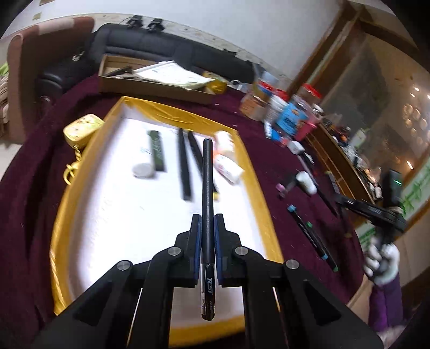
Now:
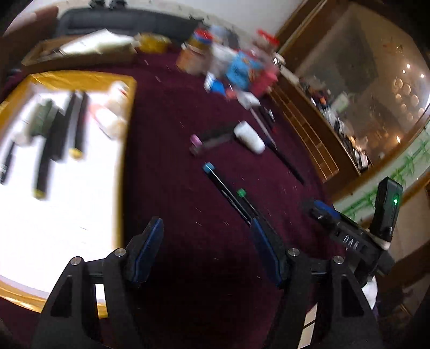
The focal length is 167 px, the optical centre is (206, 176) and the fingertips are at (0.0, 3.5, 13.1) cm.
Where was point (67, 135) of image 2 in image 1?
[196, 176]
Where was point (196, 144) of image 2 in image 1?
[281, 189]
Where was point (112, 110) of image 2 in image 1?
[232, 160]
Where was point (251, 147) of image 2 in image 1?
[307, 190]
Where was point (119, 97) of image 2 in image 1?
[231, 147]
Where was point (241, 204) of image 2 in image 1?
[310, 232]
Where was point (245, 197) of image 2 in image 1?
[312, 228]
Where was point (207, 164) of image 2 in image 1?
[290, 206]
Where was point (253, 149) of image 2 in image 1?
[308, 191]
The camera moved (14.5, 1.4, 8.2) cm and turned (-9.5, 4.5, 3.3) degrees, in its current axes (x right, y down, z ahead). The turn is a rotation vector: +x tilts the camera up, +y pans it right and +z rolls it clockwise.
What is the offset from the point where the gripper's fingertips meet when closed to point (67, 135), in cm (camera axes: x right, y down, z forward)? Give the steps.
Same point in image 1: (196, 176)
Lens distortion: too large to triangulate
Depth by eye ≈ 15.5 cm
Right of the camera ≈ -18.1 cm
Down from the camera ≈ -5.4 cm
From the fingertips = (right, down, depth) - fingertips = (-18.1, -5.4, 15.5) - (0.0, 3.5, 13.1) = (-18.1, -8.9, 2.4) cm
Between the fingers? no
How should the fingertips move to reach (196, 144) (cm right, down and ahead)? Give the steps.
Same point in image 1: (281, 189)
Lens distortion: too large to triangulate
Depth by eye ≈ 25.2 cm
Right of the camera ≈ -1.6 cm
Down from the camera ≈ -5.1 cm
From the fingertips = (right, down, depth) - fingertips = (-1.6, -5.1, 25.2) - (0.0, 3.5, 13.1) = (-1.6, -8.6, 12.1) cm
Between the fingers? no
